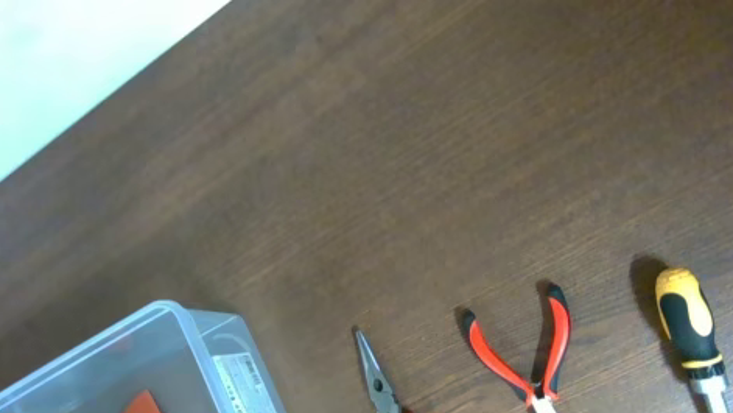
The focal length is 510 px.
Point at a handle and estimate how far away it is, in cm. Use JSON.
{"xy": [683, 309], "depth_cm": 33.1}
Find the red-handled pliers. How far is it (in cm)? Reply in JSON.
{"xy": [539, 395], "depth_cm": 37.4}
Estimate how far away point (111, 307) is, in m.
0.484
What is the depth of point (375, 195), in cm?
42.2
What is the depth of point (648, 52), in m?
0.374
